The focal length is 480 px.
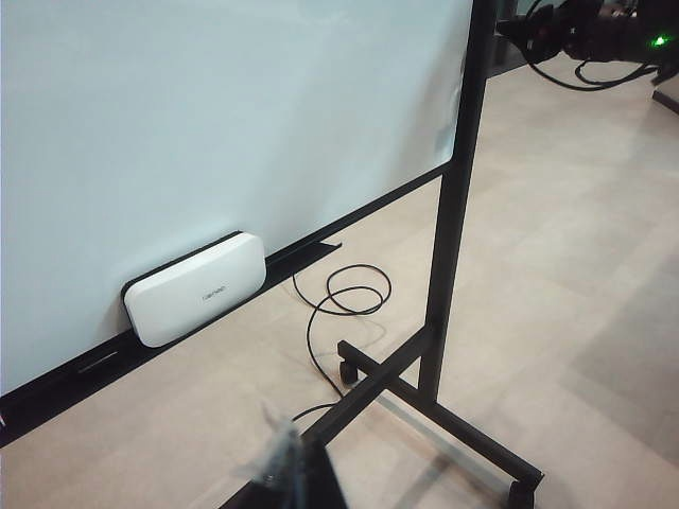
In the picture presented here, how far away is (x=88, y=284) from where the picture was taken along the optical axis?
0.37 m

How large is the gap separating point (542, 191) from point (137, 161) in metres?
1.95

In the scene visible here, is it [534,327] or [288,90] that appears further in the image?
[534,327]

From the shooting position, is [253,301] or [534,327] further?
[253,301]

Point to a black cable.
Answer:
(330, 308)

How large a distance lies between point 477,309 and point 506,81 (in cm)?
247.7

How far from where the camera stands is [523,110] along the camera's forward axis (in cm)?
287.1

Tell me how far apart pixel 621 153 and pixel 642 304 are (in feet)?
3.94

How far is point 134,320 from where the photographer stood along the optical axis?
0.39m

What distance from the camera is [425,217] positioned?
1.88 metres

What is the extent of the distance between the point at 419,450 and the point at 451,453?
68 millimetres

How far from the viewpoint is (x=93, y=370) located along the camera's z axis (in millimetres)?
381

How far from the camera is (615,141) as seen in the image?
8.078 feet

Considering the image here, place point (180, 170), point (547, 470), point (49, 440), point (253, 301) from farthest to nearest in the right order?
point (253, 301) > point (49, 440) > point (547, 470) > point (180, 170)

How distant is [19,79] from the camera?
0.935 ft

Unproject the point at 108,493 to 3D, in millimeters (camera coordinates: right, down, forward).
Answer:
(-494, 490, 994)

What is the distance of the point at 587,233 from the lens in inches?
69.42

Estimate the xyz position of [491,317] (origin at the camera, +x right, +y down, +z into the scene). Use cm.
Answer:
(41.6, 18.0, 140.2)
